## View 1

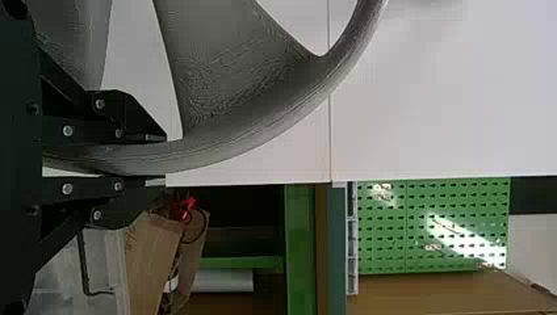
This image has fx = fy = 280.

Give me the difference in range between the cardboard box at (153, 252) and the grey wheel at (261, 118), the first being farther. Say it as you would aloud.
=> sixty-two centimetres
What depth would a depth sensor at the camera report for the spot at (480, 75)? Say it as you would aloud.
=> forty-one centimetres
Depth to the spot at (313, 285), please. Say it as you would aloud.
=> fifty-four centimetres
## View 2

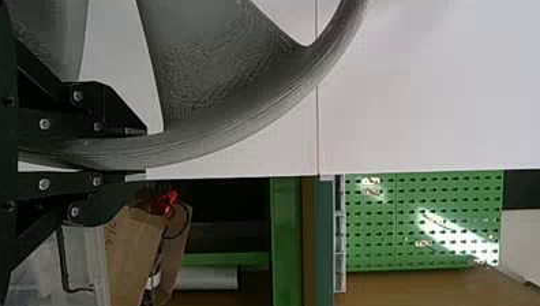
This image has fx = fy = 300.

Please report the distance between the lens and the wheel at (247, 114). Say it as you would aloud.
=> thirteen centimetres
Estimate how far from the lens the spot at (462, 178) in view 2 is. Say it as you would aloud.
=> one hundred thirty-two centimetres
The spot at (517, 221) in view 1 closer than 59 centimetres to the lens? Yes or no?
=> no
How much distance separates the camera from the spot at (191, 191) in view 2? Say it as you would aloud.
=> one hundred thirty-three centimetres
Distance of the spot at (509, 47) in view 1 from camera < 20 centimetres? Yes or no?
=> no
